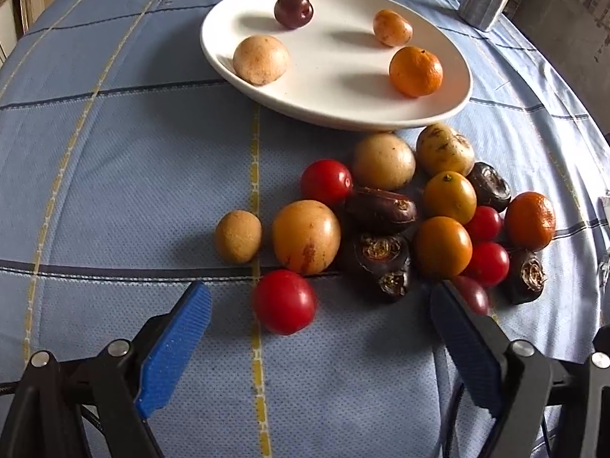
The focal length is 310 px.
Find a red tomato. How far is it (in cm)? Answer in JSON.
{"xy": [284, 299], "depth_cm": 13.9}
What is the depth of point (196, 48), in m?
0.26
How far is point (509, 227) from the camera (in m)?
0.20
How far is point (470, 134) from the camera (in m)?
0.26
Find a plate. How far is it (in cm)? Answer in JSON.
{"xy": [337, 84], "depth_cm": 24.6}
